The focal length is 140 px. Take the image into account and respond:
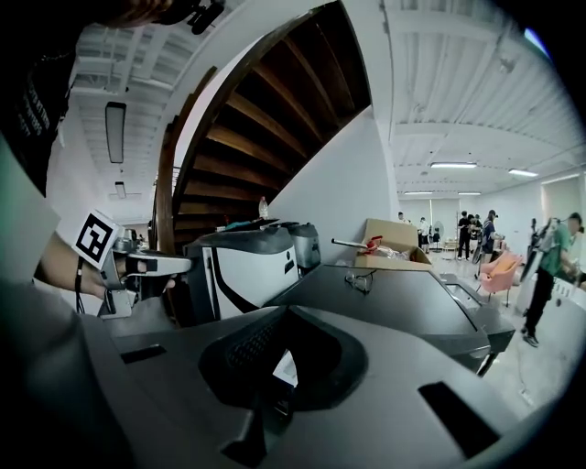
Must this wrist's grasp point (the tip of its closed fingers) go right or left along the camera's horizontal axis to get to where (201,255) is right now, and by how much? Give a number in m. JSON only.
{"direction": "left", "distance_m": 0.473}

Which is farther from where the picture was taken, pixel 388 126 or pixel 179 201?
pixel 388 126

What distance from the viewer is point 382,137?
1286 mm

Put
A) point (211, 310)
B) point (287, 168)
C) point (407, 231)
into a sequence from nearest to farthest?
point (211, 310)
point (407, 231)
point (287, 168)

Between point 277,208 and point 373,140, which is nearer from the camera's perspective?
point 373,140

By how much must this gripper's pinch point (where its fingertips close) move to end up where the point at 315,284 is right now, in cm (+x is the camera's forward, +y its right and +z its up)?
(44.0, 11.0, -14.1)

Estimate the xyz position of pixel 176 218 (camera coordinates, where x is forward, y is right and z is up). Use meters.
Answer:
(1.214, -1.203, 0.198)

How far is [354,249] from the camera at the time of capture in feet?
5.161

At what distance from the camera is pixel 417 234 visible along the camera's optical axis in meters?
1.148

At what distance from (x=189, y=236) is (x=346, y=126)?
2417mm

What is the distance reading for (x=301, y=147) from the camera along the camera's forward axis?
1468 mm

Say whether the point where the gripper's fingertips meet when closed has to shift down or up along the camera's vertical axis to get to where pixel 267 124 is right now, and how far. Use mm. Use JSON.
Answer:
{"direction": "up", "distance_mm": 1013}

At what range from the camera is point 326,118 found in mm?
1218

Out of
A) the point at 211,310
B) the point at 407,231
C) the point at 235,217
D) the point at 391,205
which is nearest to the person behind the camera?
the point at 211,310

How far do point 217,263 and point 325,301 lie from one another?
21.04 inches

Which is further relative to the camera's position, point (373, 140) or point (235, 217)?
point (235, 217)

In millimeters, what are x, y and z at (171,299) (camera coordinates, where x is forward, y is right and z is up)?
(1120, -1251, -662)

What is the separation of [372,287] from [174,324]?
6.798 feet

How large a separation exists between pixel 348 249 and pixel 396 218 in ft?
2.399

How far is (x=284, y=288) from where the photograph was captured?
0.728 meters

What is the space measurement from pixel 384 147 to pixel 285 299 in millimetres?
1870

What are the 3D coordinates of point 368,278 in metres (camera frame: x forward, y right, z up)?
(0.528, 0.331, -0.177)

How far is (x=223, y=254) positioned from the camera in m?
0.625

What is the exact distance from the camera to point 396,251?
1178mm

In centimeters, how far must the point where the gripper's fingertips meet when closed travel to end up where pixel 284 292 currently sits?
41.8

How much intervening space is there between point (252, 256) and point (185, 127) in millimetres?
1400

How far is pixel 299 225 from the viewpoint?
1.370 meters
